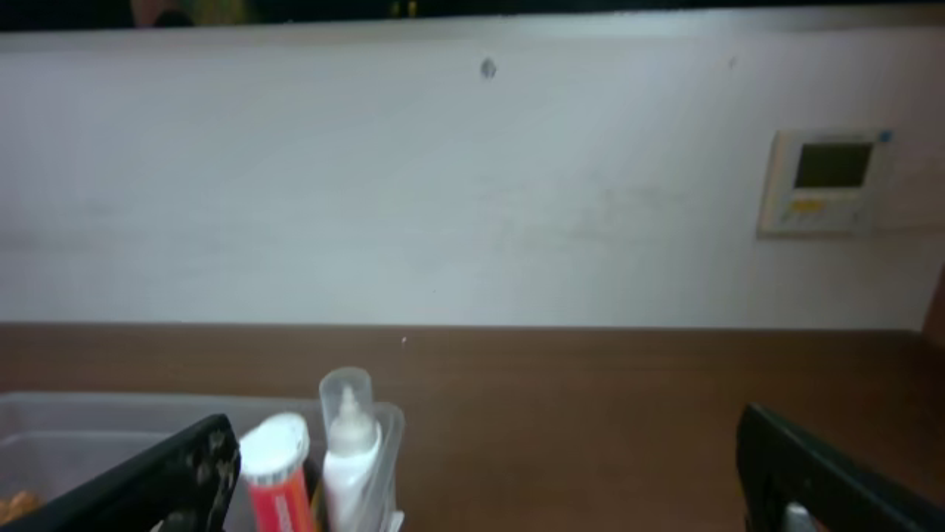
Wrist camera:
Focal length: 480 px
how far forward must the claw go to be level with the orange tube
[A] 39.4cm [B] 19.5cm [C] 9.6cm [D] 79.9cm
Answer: C
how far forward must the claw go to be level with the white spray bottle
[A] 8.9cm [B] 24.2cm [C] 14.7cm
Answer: C
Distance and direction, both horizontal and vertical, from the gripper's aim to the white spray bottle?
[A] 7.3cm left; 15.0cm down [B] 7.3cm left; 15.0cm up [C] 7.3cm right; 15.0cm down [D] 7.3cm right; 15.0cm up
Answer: A
